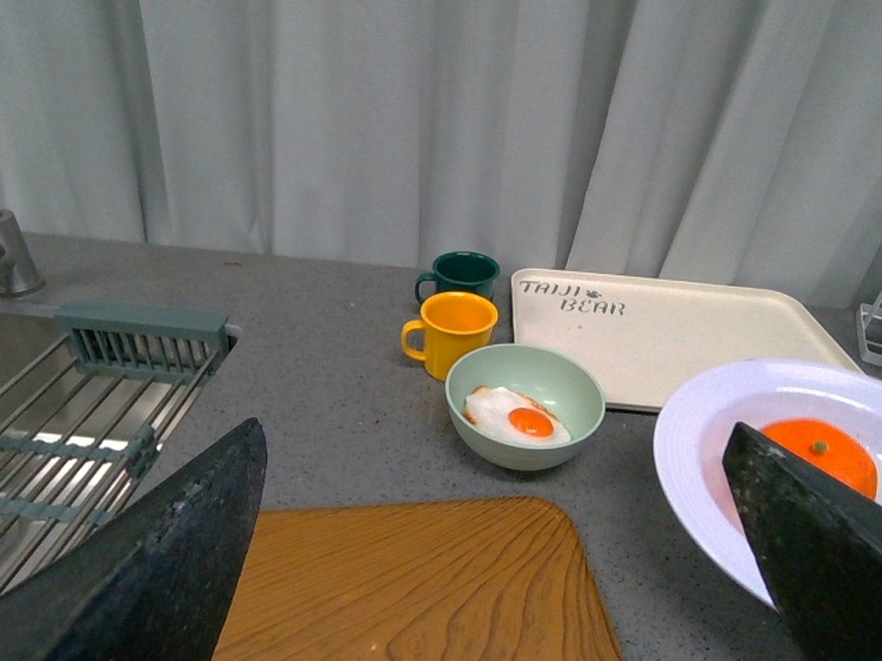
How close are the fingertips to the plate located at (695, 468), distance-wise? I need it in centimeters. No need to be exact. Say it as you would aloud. thirty-one centimetres
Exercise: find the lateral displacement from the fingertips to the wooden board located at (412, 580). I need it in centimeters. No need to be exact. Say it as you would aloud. left three centimetres
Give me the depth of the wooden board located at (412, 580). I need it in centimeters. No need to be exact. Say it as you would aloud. thirty-six centimetres
